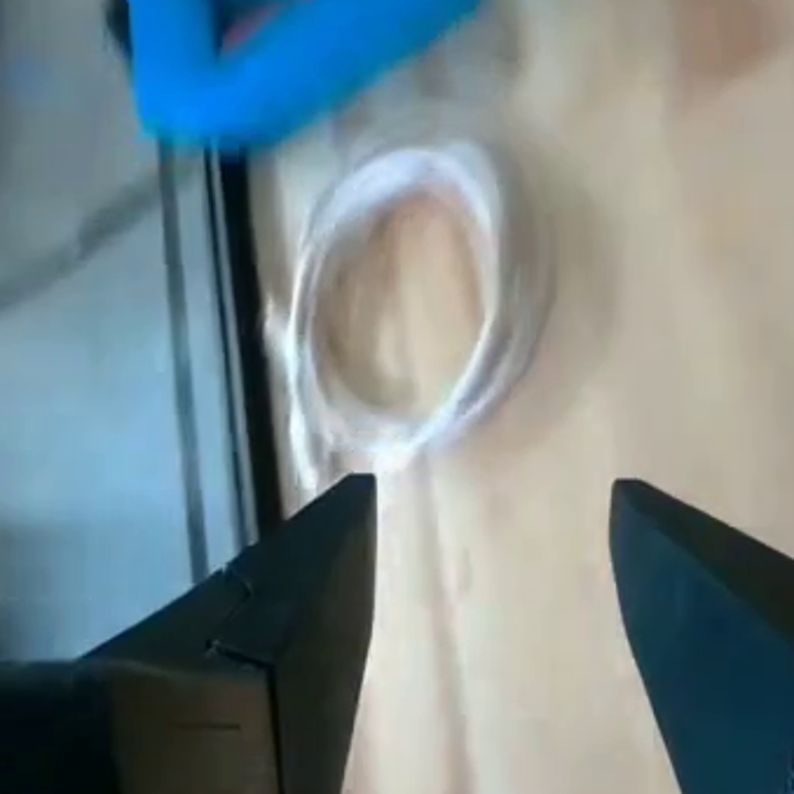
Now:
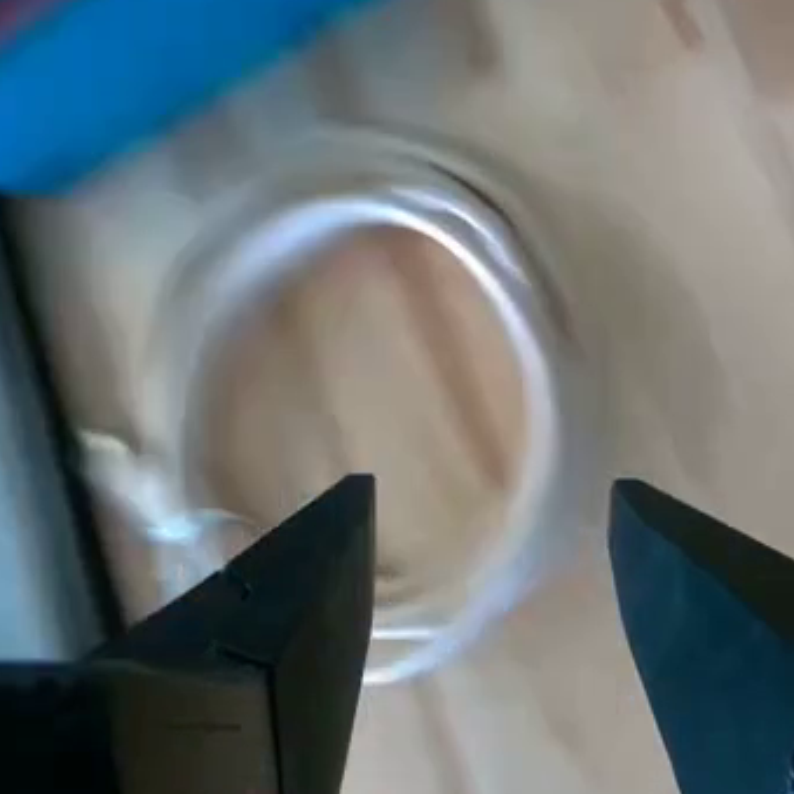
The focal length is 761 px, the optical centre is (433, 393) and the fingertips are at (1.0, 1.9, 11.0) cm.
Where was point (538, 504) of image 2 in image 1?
[494, 355]
